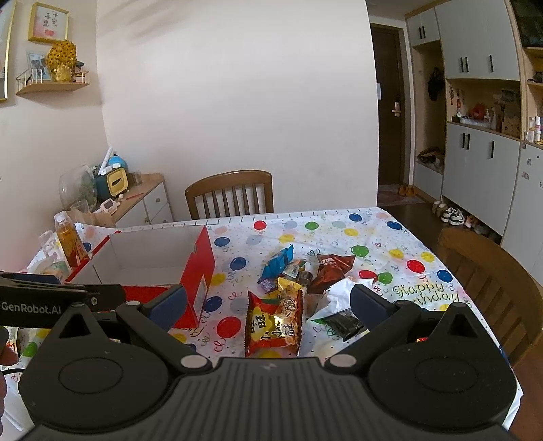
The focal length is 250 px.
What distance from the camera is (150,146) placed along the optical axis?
1311 mm

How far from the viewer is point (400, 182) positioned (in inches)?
118.24

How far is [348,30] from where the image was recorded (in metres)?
1.031

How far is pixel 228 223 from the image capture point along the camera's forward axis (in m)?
0.795

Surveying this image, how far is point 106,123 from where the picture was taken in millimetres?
1224

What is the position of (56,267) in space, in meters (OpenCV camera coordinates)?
(-0.553, 0.107, 0.485)

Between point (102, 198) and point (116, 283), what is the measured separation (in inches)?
29.46

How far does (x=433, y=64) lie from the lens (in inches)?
83.21

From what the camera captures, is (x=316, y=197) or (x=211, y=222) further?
(x=316, y=197)

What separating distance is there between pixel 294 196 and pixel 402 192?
6.626 ft

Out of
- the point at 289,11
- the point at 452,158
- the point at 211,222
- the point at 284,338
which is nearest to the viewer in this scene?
the point at 284,338

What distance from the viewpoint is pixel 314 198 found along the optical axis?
1.475 metres

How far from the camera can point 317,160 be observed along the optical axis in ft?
4.514

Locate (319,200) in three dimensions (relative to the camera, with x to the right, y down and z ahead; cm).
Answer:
(29.9, -15.4, 148.1)

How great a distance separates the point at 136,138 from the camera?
4.213 ft

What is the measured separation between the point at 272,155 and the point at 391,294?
1087 millimetres

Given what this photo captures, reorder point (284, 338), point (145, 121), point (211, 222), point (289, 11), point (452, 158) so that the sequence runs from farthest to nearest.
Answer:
point (452, 158) > point (145, 121) > point (289, 11) > point (211, 222) > point (284, 338)

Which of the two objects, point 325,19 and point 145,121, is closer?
point 325,19

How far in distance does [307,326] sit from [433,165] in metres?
2.790

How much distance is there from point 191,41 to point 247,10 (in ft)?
1.138

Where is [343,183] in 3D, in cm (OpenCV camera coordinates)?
(43.9, -25.5, 143.7)

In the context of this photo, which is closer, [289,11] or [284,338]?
[284,338]

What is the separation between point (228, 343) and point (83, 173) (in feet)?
3.592
